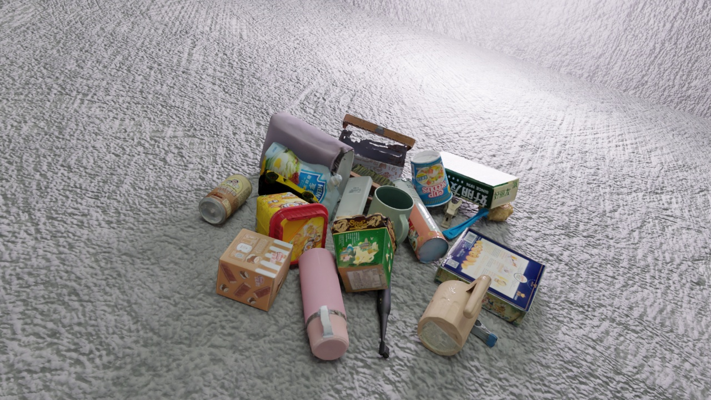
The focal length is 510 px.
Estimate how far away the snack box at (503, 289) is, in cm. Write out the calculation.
Edge pixels: (446, 254), (533, 300)
Actual size parallel to the image plane ≈ 19.7 cm
Size in pixels = sqrt((533 - 446)^2 + (300 - 254)^2) = 98 px
Depth = focal length * actual size / size in pixels = 510 * 19.7 / 98 = 102.5 cm
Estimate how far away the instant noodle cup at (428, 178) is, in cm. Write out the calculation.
Edge pixels: (421, 151), (437, 206)
Actual size parallel to the image plane ≈ 13.4 cm
Size in pixels = sqrt((437 - 421)^2 + (206 - 151)^2) = 57 px
Depth = focal length * actual size / size in pixels = 510 * 13.4 / 57 = 119.9 cm
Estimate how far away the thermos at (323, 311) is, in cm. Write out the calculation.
Edge pixels: (312, 248), (333, 359)
Actual size parallel to the image plane ≈ 18.4 cm
Size in pixels = sqrt((333 - 312)^2 + (359 - 248)^2) = 113 px
Depth = focal length * actual size / size in pixels = 510 * 18.4 / 113 = 83.0 cm
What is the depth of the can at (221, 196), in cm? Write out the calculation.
Edge pixels: (203, 218), (248, 179)
Actual size parallel to the image plane ≈ 11.8 cm
Size in pixels = sqrt((248 - 203)^2 + (218 - 179)^2) = 60 px
Depth = focal length * actual size / size in pixels = 510 * 11.8 / 60 = 100.3 cm
